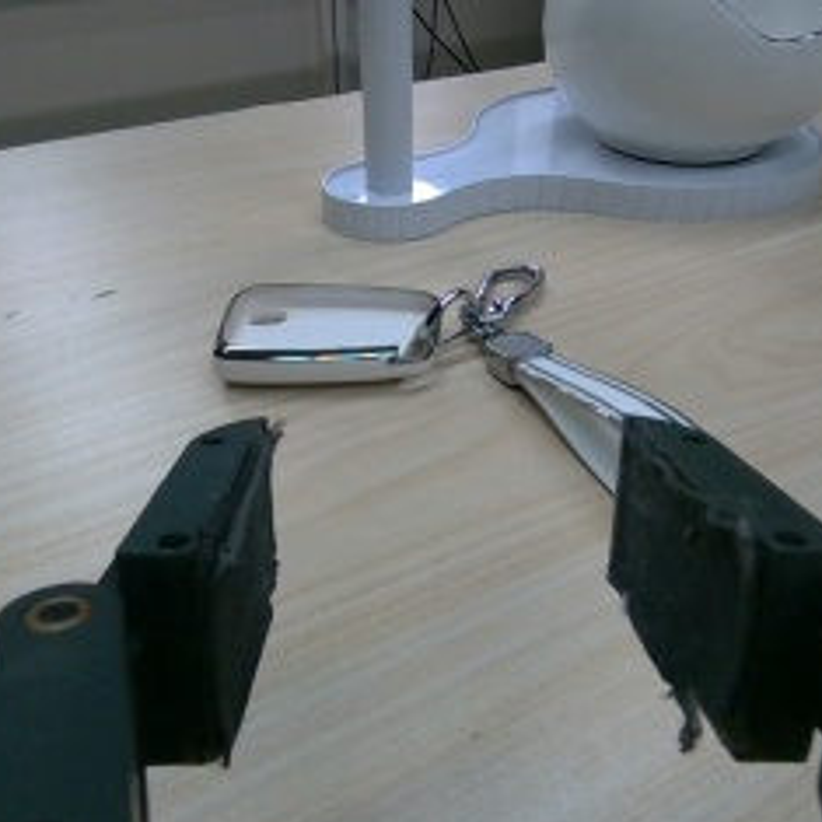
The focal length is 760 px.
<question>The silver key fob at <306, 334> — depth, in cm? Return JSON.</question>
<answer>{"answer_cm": 23}</answer>
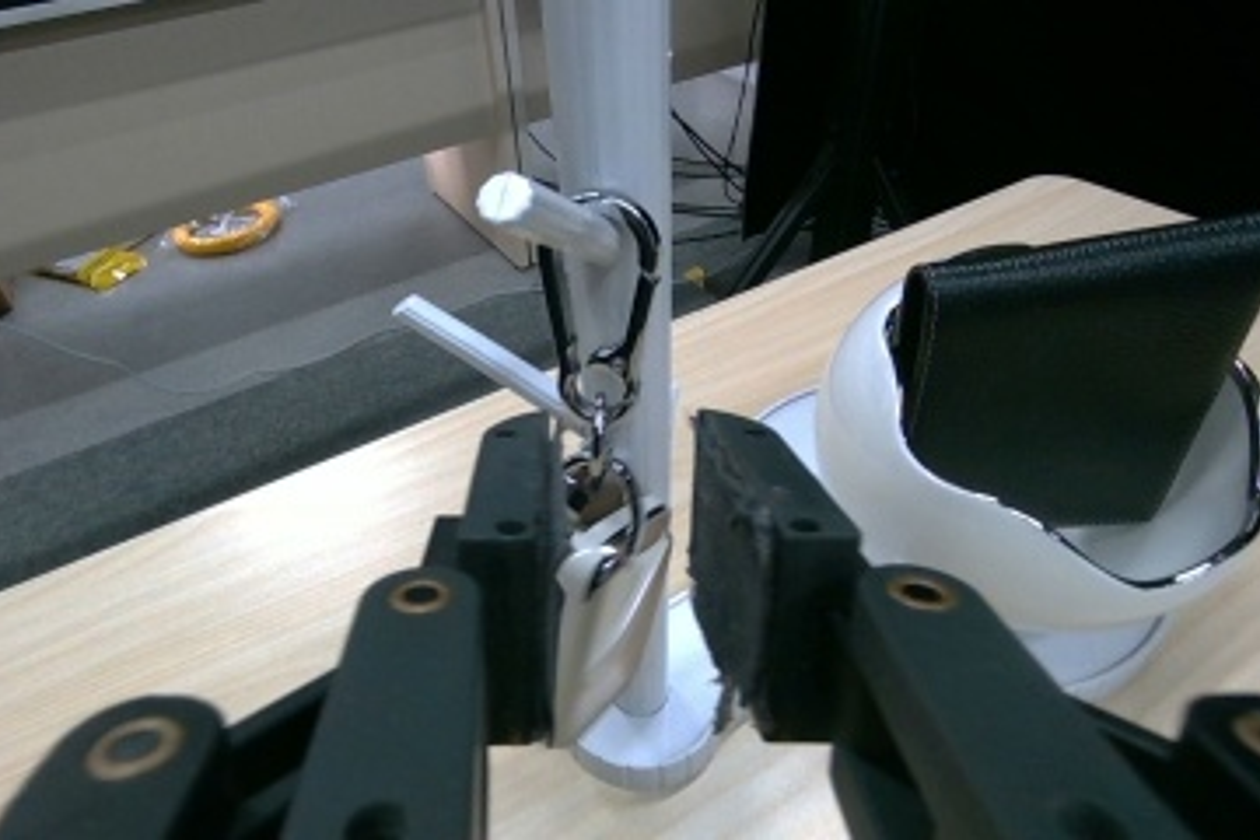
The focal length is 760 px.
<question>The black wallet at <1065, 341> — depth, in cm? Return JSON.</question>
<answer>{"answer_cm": 22}</answer>
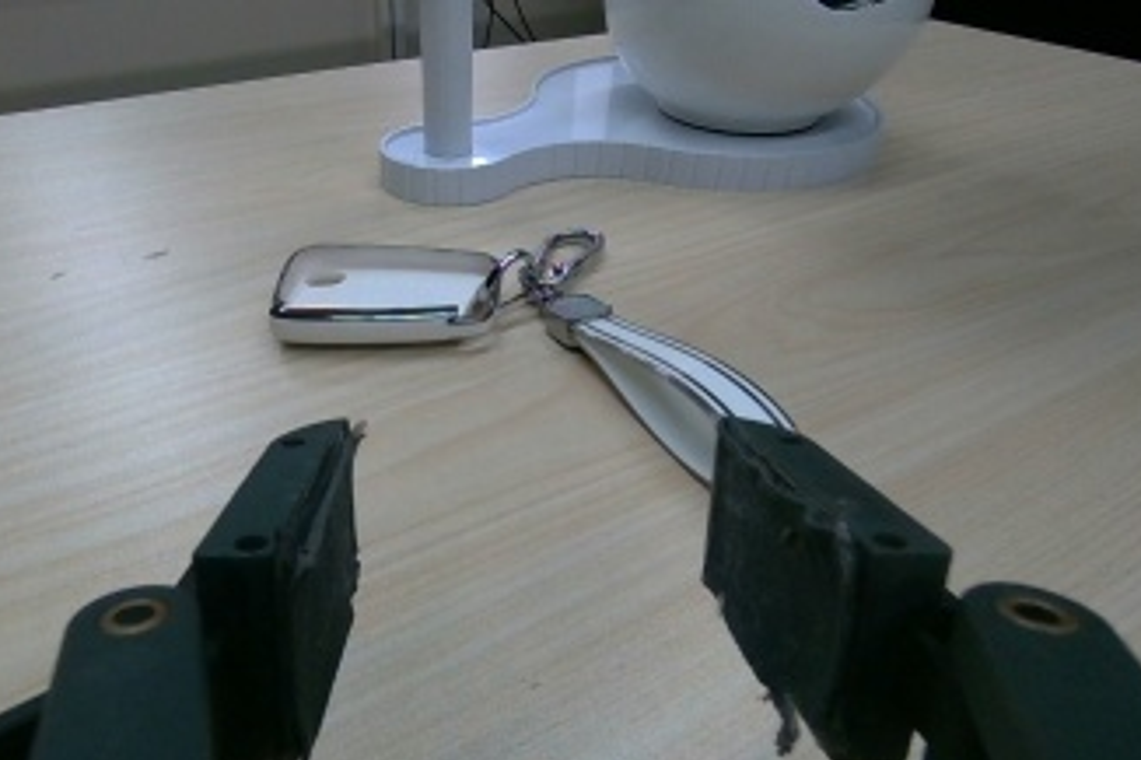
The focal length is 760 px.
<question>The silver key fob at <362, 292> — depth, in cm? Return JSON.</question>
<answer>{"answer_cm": 22}</answer>
